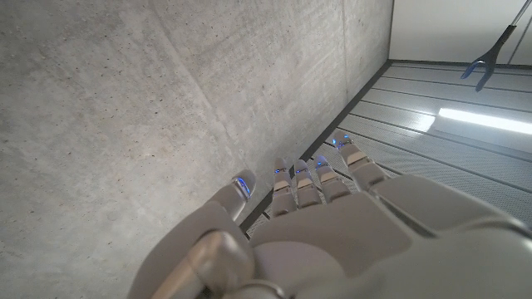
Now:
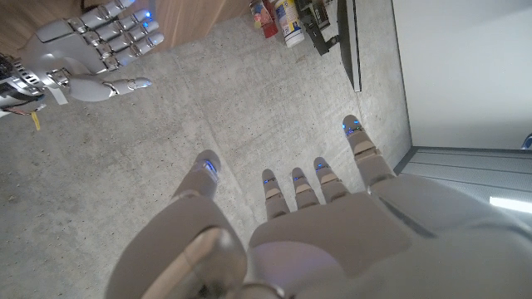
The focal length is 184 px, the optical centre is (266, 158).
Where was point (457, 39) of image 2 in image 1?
out of view
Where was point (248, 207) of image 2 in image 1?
[219, 123]
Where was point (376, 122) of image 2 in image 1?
[358, 28]
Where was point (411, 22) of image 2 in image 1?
out of view
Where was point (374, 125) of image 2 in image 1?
[355, 32]
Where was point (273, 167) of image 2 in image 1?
[244, 79]
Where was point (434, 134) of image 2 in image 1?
[411, 46]
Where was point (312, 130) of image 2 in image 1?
[288, 34]
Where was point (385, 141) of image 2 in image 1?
[363, 52]
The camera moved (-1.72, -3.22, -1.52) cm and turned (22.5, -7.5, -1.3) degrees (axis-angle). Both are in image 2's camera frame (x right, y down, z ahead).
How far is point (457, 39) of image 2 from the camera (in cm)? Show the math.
Match in image 1: out of view, so can't triangulate
Estimated depth ≈ 152.6 cm
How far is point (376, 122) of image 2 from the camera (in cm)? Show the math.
Match in image 1: (358, 28)
Lens distortion: small, but non-square pixels can throw off triangulation
Estimated depth ≈ 173.7 cm
